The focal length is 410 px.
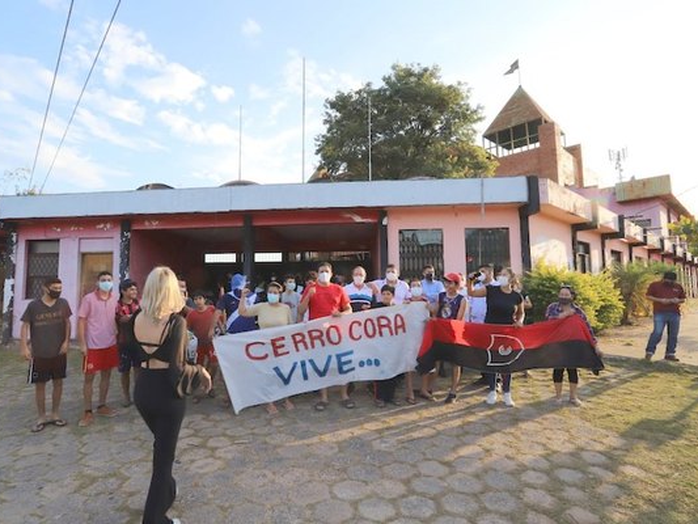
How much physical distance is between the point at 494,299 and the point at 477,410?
1410 millimetres

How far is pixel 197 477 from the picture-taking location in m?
3.25

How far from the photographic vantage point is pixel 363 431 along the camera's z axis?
4.18 metres

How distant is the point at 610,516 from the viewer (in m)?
2.78

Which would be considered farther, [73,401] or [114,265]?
[114,265]

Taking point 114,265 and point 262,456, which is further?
point 114,265

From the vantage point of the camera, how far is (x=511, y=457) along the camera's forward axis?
3622mm

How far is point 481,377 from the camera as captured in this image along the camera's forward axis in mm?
6091

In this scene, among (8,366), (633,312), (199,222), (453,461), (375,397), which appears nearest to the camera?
(453,461)

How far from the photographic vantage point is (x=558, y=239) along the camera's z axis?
1165 cm

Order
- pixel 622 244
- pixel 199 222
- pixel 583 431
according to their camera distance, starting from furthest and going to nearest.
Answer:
1. pixel 622 244
2. pixel 199 222
3. pixel 583 431

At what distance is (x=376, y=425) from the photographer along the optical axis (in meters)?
4.36

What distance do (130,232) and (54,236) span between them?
209 centimetres

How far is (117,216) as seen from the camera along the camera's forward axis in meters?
10.0

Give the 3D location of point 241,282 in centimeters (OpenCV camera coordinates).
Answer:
(-155, 29, 578)

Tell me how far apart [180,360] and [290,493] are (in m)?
1.33

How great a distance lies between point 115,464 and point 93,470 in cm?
17

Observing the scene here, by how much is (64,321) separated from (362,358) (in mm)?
3473

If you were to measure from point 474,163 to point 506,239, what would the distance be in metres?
14.4

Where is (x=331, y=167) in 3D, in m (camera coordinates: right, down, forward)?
(-1.01, -5.49, 23.43)

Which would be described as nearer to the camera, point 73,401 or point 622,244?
point 73,401

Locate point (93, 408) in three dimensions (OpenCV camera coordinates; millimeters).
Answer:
(-3188, 1820, 4945)

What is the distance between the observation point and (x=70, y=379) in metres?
6.50
